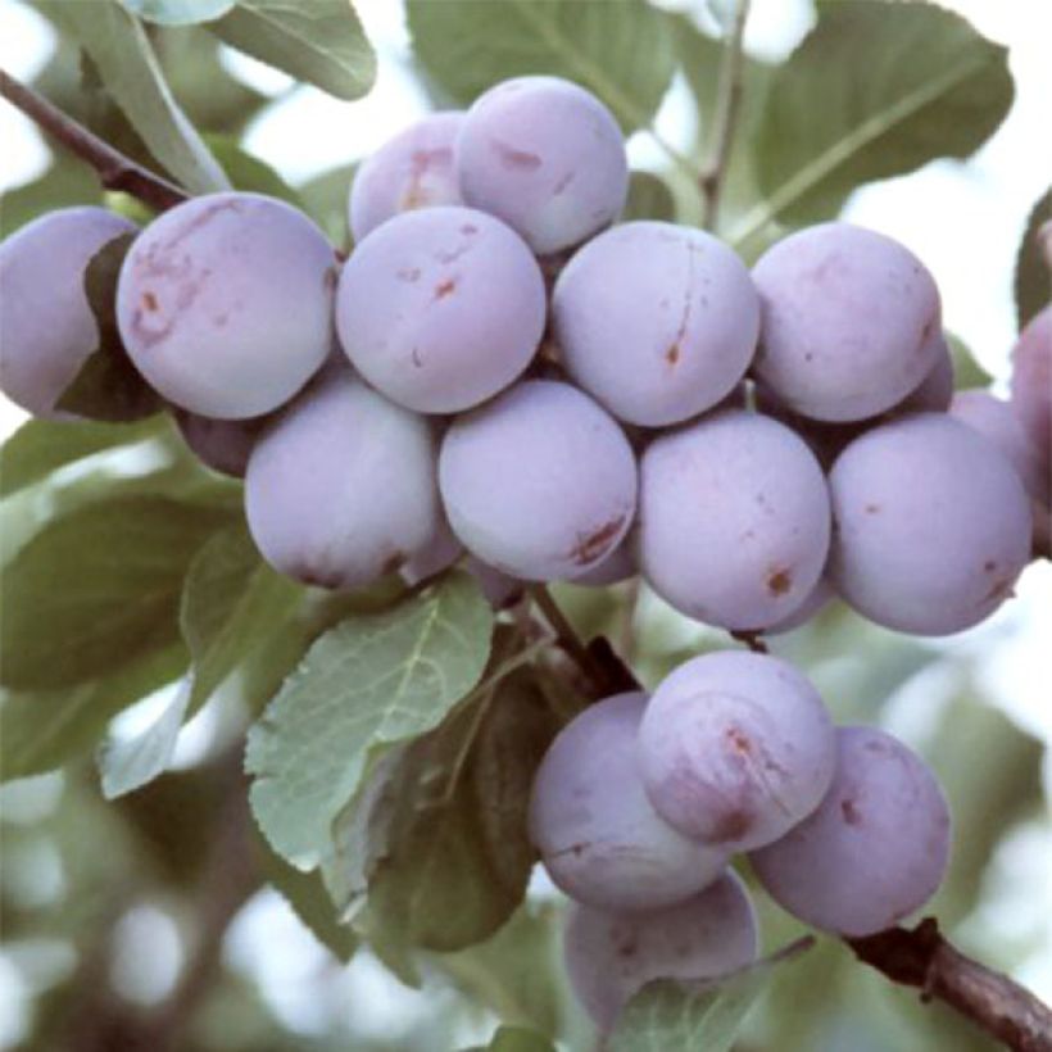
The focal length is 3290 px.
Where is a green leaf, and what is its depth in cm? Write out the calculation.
Position in the image: (361, 708)
Endpoints: (258, 821), (474, 583)
Apparent size = √((474 - 258)² + (821 - 583)²) = 321 px
True size ≈ 4.7 cm
Depth = focal length × true size / apparent size = 3290 × 4.7 / 321 = 48.2 cm
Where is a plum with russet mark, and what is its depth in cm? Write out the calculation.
Position in the image: (227, 303)
Endpoints: (189, 408), (268, 198)
Apparent size = √((268 - 189)² + (408 - 198)²) = 224 px
True size ≈ 3.2 cm
Depth = focal length × true size / apparent size = 3290 × 3.2 / 224 = 47.0 cm
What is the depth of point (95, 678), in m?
0.576
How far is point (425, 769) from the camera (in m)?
0.534
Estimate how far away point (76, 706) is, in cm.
57.9
